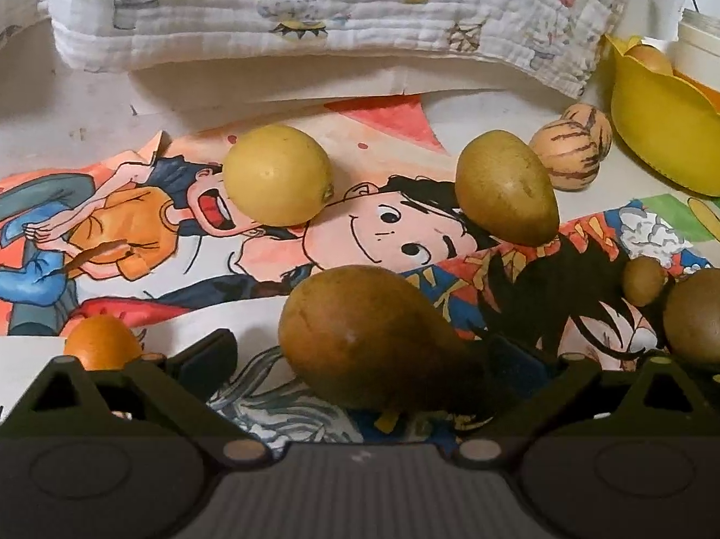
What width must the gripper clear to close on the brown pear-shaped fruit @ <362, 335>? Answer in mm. 69 mm.
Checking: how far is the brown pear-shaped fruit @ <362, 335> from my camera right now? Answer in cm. 12.6 cm.
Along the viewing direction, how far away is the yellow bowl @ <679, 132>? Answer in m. 0.254 m.
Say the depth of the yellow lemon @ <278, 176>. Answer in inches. 7.8 in.
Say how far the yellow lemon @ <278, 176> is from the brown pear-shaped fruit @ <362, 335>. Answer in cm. 10.4 cm.
